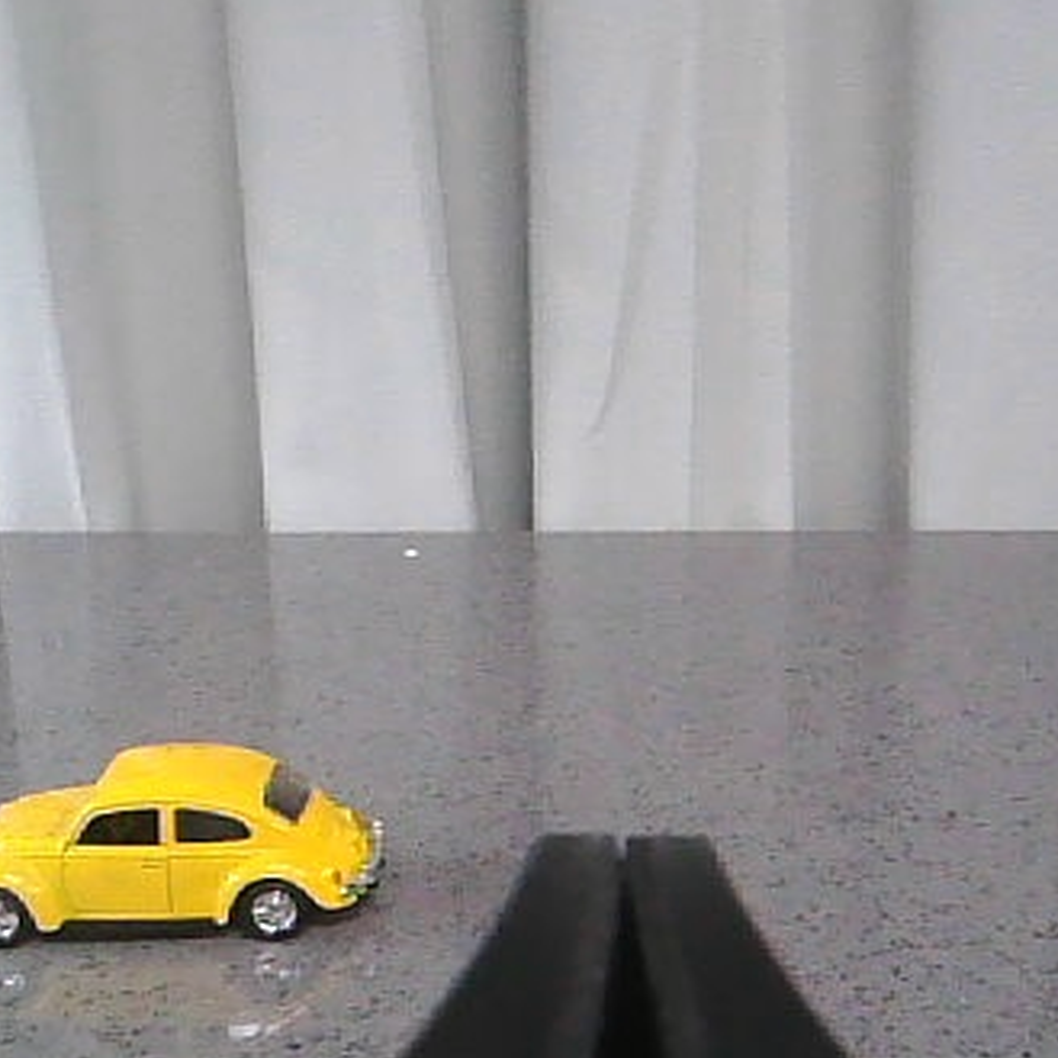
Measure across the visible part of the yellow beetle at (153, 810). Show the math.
True size ≈ 4.5 cm
Endpoints: (151, 748), (157, 918)
Size in pixels = √((157 − 151)² + (918 − 748)²) = 170 px
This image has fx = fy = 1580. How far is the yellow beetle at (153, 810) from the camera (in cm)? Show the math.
Distance = focal length × true size / size in pixels = 1580 × 4.5 / 170 = 41.8 cm
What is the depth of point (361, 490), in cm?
76.9
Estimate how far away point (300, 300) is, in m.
0.740
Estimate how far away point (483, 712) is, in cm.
54.8
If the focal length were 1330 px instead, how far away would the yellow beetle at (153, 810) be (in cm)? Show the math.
Distance = focal length × true size / size in pixels = 1330 × 4.5 / 170 = 35.2 cm
